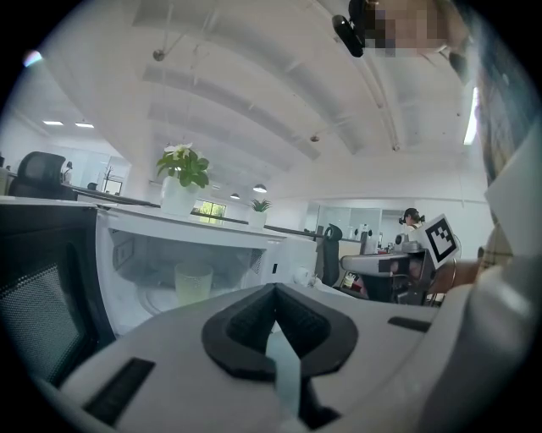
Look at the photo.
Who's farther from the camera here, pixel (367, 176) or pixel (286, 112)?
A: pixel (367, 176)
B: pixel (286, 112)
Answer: A
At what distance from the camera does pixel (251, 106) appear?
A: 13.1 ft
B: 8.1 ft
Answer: B
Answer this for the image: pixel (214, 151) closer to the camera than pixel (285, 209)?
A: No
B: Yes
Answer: B
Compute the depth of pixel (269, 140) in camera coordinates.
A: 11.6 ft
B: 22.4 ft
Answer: A
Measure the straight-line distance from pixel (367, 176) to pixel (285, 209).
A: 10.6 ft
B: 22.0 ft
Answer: A
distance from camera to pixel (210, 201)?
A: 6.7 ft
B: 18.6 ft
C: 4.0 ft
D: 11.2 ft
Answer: B
